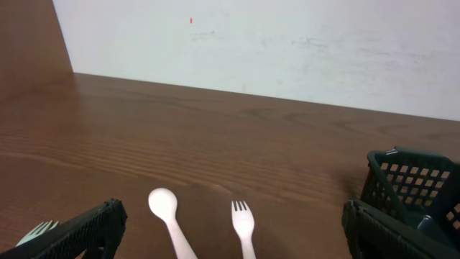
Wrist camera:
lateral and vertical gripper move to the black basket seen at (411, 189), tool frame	228 millimetres right, then 124 millimetres down
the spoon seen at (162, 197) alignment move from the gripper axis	89 millimetres left, then 135 millimetres down
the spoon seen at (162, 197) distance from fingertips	226 millimetres
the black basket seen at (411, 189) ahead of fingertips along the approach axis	160 millimetres
